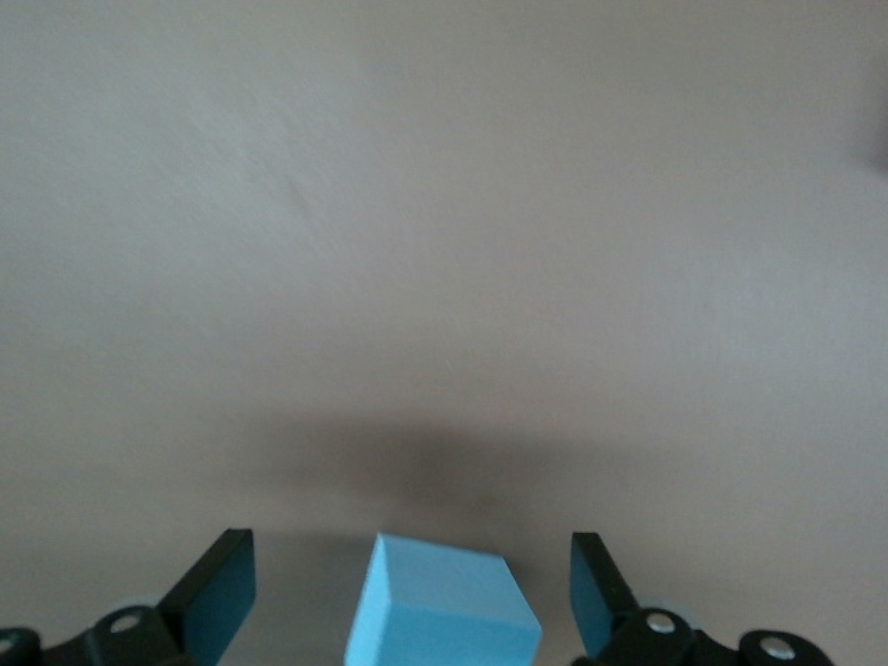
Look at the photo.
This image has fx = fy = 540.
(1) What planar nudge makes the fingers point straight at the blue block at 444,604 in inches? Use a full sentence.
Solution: To point right at the blue block at 444,604, I need to shift 0.4 inches right and 1.2 inches down.
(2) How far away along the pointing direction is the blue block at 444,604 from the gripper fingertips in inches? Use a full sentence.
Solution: Depth-wise, along the approach, the blue block at 444,604 lies in front of the fingers by 0.6 inches.
